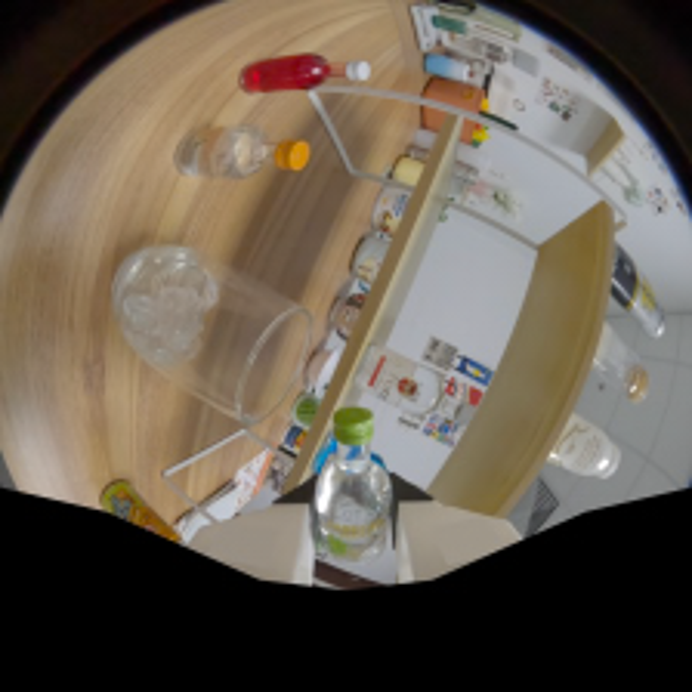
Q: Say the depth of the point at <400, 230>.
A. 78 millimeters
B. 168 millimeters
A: B
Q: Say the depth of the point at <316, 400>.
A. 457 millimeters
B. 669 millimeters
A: B
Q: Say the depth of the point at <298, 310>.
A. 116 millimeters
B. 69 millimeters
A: A
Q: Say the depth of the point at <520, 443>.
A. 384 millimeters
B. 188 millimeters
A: B
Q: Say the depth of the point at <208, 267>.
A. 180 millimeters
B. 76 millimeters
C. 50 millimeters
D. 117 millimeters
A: D
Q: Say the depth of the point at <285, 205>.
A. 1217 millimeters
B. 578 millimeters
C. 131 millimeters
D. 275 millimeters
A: D
